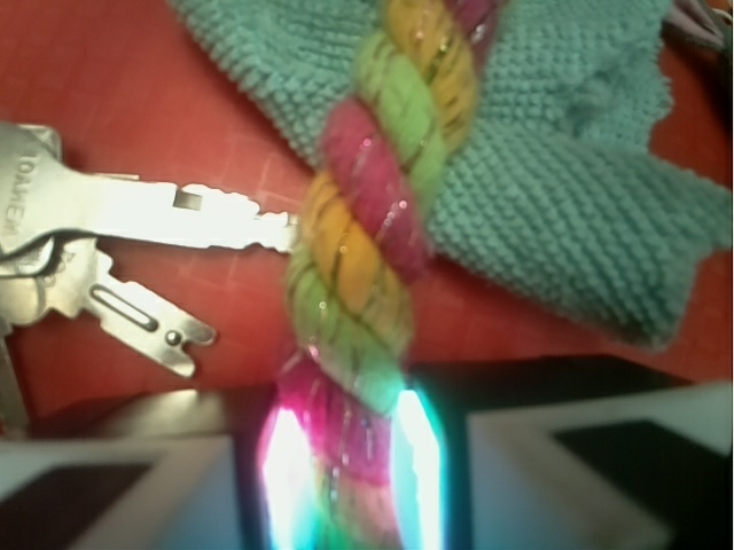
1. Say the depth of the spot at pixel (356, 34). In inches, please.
around 2.2in
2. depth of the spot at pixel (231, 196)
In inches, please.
around 2.5in
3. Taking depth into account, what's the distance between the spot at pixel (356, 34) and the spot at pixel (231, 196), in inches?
around 1.3in
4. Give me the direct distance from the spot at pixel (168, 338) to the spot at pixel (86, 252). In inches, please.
around 0.8in
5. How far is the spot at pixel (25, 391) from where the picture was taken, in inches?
around 2.4in
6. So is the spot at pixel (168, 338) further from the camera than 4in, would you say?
no
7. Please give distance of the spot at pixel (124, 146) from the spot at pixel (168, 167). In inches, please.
around 0.4in
